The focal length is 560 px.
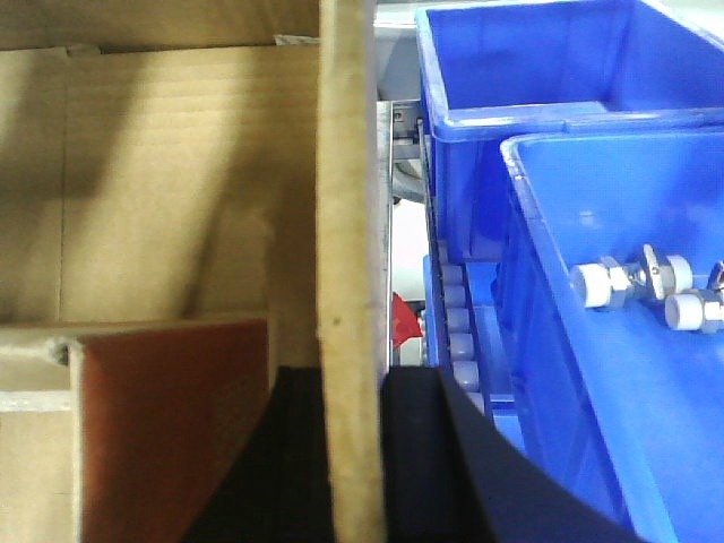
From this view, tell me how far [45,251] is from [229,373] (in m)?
0.124

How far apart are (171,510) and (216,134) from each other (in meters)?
0.175

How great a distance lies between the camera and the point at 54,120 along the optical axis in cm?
29.0

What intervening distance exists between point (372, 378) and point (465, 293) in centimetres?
51.6

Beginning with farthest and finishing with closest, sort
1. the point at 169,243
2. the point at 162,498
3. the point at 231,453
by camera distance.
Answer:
the point at 169,243, the point at 231,453, the point at 162,498

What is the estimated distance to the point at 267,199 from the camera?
271mm

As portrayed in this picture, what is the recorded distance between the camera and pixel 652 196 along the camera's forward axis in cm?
51.5

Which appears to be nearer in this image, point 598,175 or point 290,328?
point 290,328

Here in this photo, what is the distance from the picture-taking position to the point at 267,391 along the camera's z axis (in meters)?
0.248

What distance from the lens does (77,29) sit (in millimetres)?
273

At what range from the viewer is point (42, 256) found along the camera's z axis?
0.279 m

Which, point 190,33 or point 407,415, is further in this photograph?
point 190,33

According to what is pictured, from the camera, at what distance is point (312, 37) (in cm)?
27.7

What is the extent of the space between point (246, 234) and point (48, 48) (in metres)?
0.148

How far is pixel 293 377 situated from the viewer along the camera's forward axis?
0.105 meters

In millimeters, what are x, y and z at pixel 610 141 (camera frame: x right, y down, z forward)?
(213, -96, 483)

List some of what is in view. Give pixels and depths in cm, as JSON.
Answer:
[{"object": "red-topped carton", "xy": [171, 408], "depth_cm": 17.8}]

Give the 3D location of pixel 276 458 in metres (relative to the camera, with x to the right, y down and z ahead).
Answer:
(-0.013, 0.031, 0.084)
